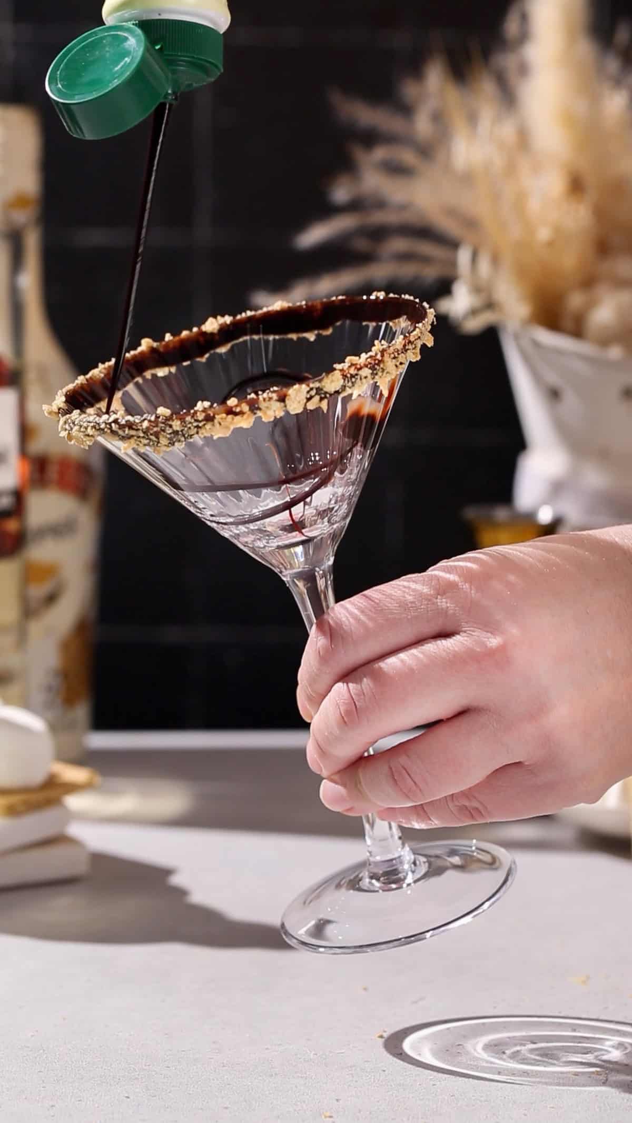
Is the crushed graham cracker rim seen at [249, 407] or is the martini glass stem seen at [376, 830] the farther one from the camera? the martini glass stem
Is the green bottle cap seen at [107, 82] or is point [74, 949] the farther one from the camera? point [74, 949]
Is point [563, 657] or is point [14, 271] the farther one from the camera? point [14, 271]
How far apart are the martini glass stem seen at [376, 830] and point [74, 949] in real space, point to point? approx. 0.111 metres
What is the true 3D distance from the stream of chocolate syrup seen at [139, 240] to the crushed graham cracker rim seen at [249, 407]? approx. 0.060 metres
